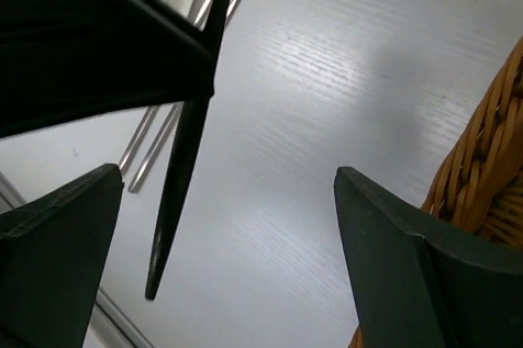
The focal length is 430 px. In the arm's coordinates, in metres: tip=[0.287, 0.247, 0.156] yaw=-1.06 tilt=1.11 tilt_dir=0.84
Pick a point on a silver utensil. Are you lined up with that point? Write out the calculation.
Silver utensil: pixel (160, 136)
Going straight down, the gripper lands at: (225, 175)
Error right in the picture ~ -0.163 m
Error up in the picture ~ 0.033 m
Picture right, in the arm's axes = (cos(yaw), sin(yaw)) = (cos(-1.06), sin(-1.06)) = (0.489, -0.872)
Picture up, in the arm's axes = (-sin(yaw), cos(yaw)) = (0.872, 0.489)
Move = error right * picture right + error up * picture up = -0.163 * (0.489, -0.872) + 0.033 * (0.872, 0.489) = (-0.051, 0.158) m
Goal = tip + move = (0.287, 0.247) + (-0.051, 0.158) = (0.236, 0.405) m
Length of the move = sqrt((-0.051)**2 + 0.158**2) = 0.166 m
Lined up (within 0.02 m)? 0.166 >= 0.02, so no
